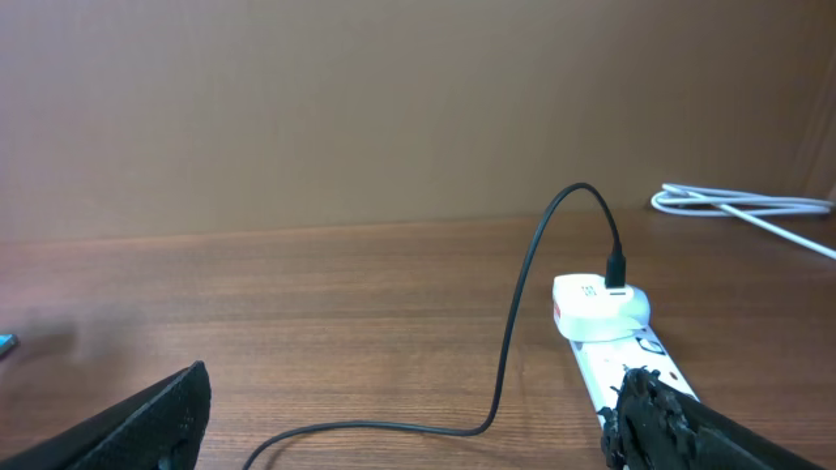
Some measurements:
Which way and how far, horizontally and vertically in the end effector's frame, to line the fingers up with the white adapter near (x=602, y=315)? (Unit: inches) Right 5.6 in, down 4.7 in
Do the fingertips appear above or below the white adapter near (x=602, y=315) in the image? Below
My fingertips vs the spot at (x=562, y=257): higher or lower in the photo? Lower
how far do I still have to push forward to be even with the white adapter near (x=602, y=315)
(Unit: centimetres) Roughly 19.8 cm
